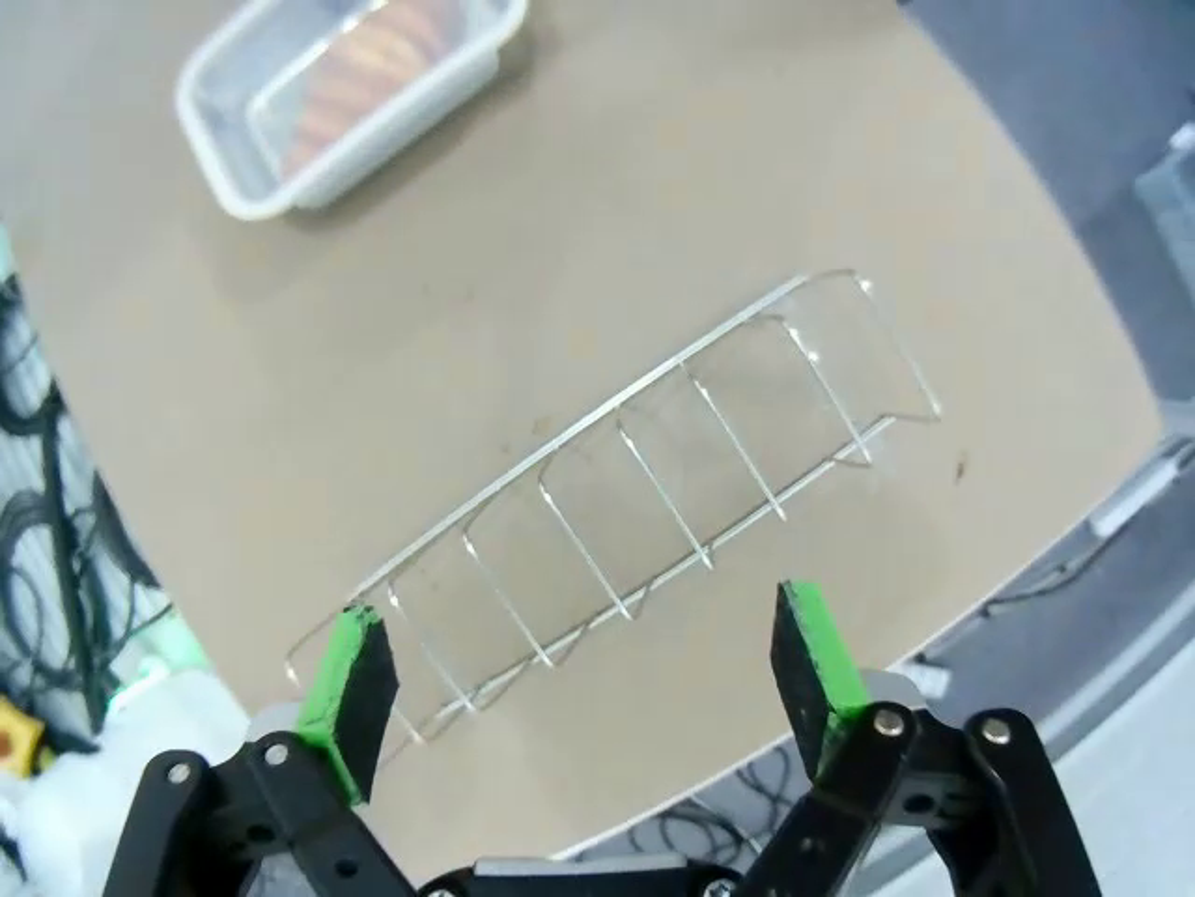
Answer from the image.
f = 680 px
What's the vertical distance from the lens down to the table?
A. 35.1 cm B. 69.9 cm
A
